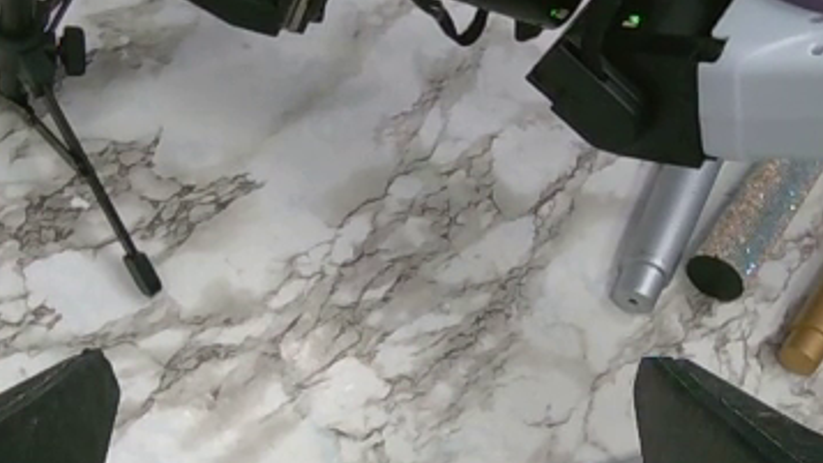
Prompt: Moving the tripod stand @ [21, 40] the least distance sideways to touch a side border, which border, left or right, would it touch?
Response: left

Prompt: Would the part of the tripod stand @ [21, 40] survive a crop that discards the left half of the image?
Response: no

